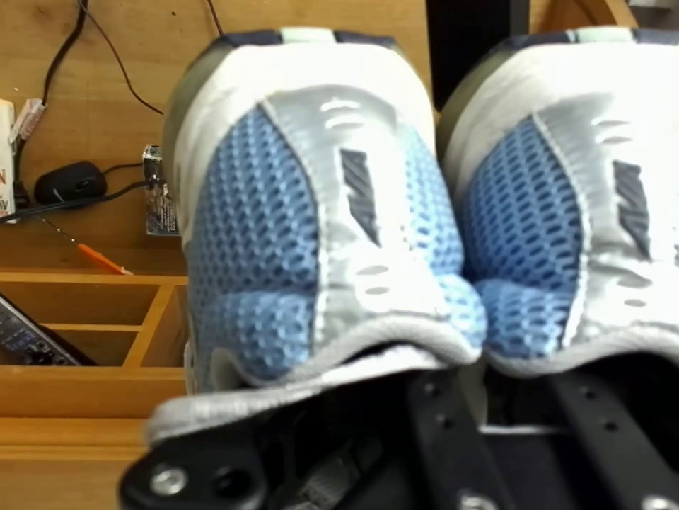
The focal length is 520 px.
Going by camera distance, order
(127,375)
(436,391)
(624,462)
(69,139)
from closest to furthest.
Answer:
1. (624,462)
2. (436,391)
3. (127,375)
4. (69,139)

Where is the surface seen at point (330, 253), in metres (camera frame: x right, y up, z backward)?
(-0.002, 0.000, -0.093)

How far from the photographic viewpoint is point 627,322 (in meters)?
0.095

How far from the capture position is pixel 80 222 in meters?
0.780

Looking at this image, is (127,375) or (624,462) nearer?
(624,462)

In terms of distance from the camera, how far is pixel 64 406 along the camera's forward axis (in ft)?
1.621

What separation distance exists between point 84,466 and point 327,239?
0.412 m

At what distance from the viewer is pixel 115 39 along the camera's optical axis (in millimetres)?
630

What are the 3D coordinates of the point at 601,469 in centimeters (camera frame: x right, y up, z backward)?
(3.8, -3.1, -7.5)

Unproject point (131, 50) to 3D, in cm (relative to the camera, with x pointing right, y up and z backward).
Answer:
(-25.4, 24.9, -63.8)

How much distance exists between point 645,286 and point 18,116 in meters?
0.768

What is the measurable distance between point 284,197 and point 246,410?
0.040 m

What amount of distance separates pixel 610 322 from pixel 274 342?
0.061m

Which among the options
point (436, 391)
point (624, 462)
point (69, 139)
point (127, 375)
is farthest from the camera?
point (69, 139)

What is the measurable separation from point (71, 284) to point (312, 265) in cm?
63.0

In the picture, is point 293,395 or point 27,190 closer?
point 293,395

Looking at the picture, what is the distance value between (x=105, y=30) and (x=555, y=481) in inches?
27.38

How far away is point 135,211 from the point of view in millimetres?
769

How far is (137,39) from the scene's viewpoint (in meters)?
0.630

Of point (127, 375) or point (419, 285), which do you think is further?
point (127, 375)

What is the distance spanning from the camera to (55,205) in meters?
0.743

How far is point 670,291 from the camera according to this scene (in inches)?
3.81

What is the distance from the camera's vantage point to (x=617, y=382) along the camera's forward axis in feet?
0.356
